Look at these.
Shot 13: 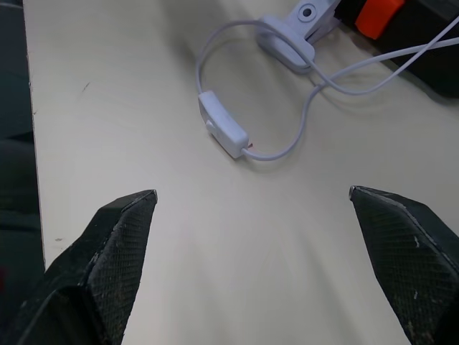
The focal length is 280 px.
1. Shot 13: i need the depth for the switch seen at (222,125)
8.5 in
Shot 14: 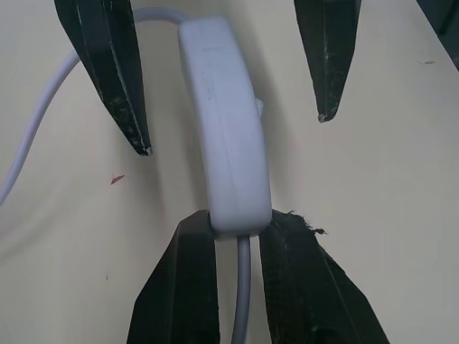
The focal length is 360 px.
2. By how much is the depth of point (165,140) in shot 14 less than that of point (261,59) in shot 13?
4.6 in
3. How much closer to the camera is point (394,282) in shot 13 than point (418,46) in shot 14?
4.2 in
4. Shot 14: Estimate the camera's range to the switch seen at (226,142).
3.1 in
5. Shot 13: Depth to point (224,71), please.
10.9 in
